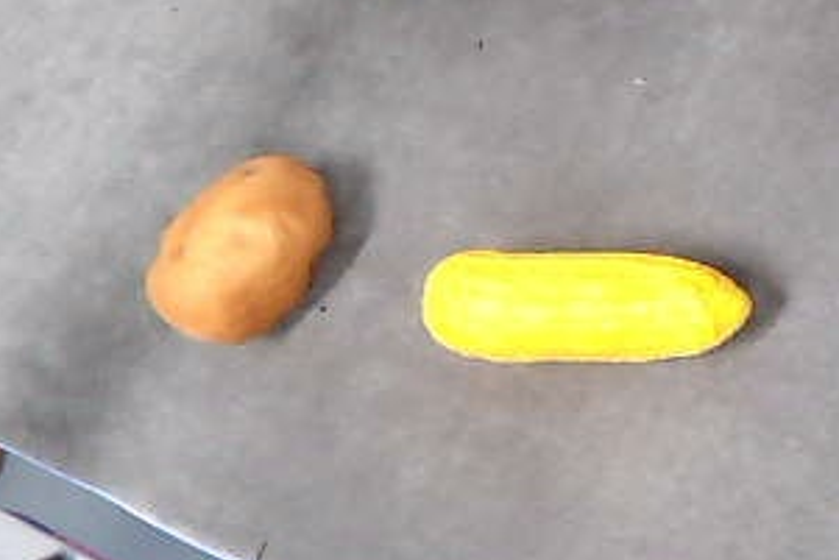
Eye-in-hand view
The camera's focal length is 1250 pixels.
Prompt: Does a 0.1 m opening suffice to grasp the orange-brown vegetable at (243, 246) across its width? (Y/N)
Response: Y

Prompt: Now determine: the corn at (586, 305) or the orange-brown vegetable at (243, 246), which is farther from the camera?
Response: the orange-brown vegetable

